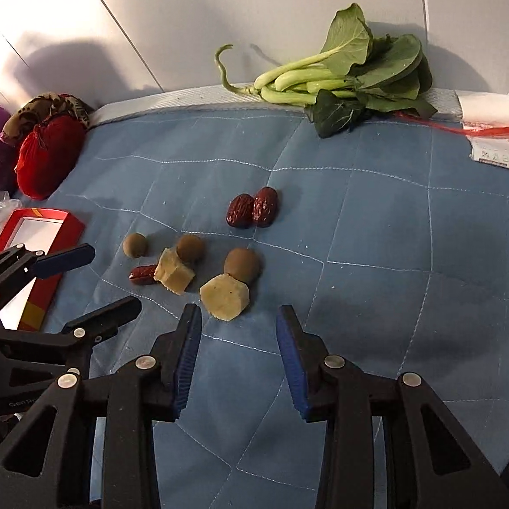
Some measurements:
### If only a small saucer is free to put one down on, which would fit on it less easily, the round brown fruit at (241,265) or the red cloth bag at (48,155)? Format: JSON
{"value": "the red cloth bag"}

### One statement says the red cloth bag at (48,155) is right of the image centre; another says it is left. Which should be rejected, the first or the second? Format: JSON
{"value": "the first"}

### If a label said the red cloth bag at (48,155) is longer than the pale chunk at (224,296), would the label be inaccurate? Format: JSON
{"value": "no"}

